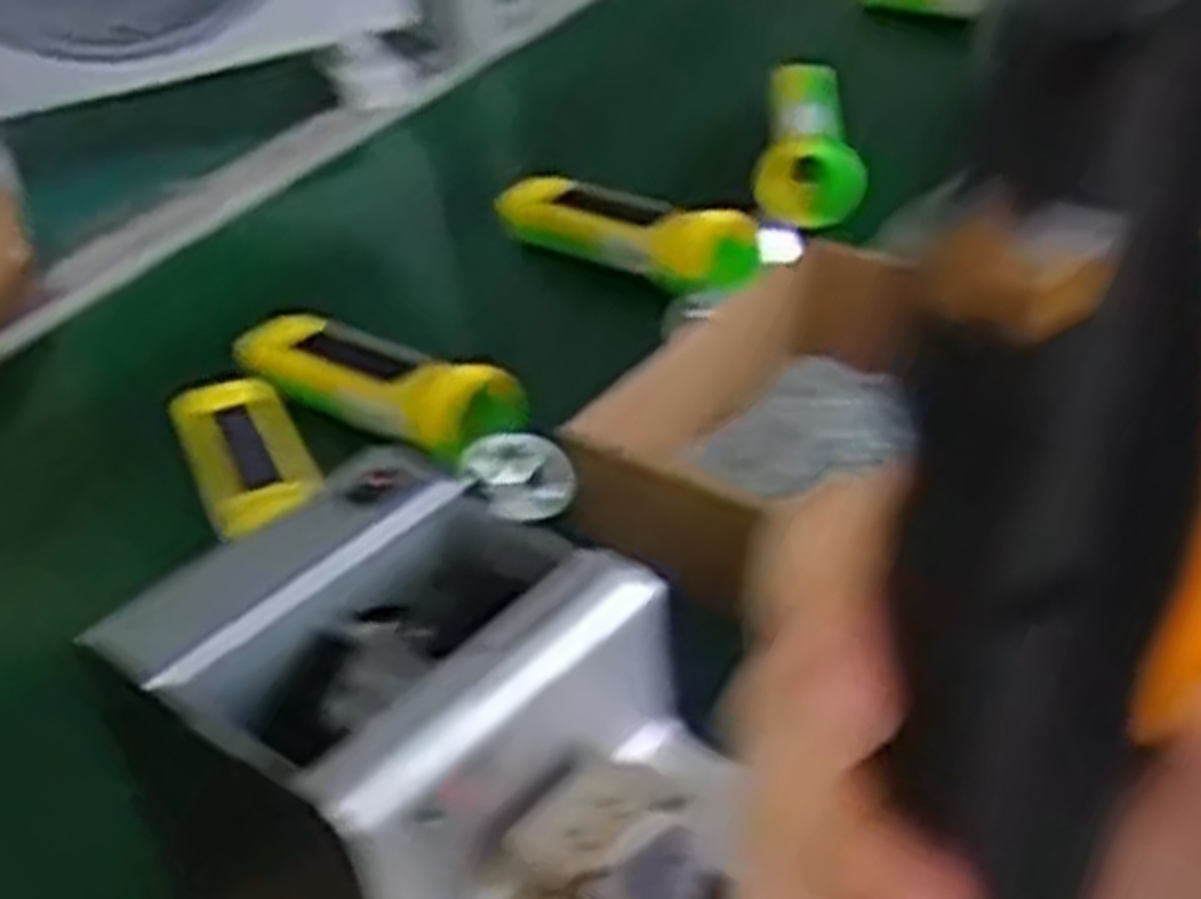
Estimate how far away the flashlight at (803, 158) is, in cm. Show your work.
Opposite edges: (809, 62), (809, 232)
Real span ≈ 10.8 cm
Span in the image = 232 - 62 = 170 px
Focal length ≈ 1530 px
Depth = focal length · real span / span in the image = 1530 · 10.8 / 170 = 97.2 cm
